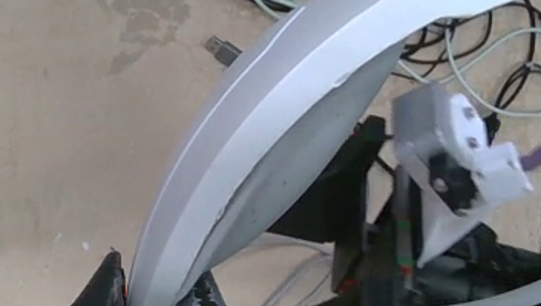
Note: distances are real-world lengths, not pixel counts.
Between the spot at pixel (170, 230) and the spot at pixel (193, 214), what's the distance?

Estimated: 0.2 inches.

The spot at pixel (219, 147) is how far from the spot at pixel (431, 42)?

Best guess: 23.8 inches.

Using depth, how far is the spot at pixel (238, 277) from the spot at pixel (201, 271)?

~17.0 inches

